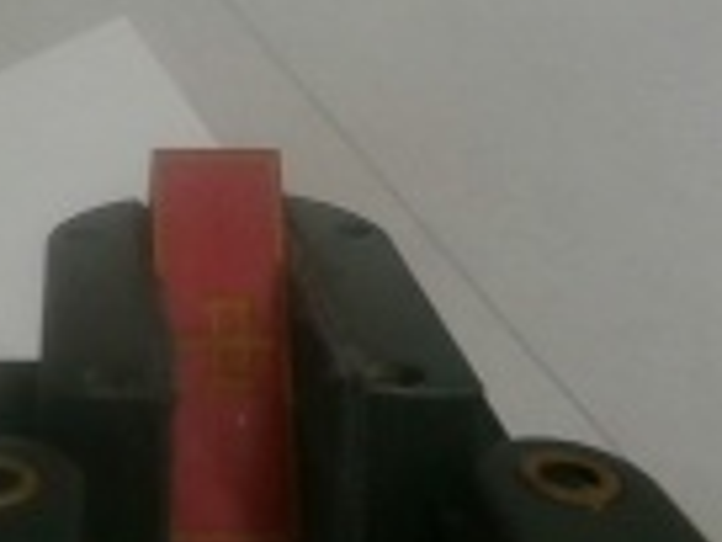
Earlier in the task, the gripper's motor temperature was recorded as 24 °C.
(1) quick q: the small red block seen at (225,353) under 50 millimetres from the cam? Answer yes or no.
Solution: No.
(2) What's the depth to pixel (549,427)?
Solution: Approximately 187 millimetres.
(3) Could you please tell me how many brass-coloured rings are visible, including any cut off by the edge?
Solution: Two brass-coloured rings
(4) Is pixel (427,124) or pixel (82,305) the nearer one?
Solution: Pixel (82,305).
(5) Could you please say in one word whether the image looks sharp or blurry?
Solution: Blurry
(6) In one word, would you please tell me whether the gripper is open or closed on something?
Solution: Closed
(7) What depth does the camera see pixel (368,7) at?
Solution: Approximately 226 millimetres.
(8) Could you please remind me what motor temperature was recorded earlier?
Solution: The motor temperature recorded earlier was 24 °C.
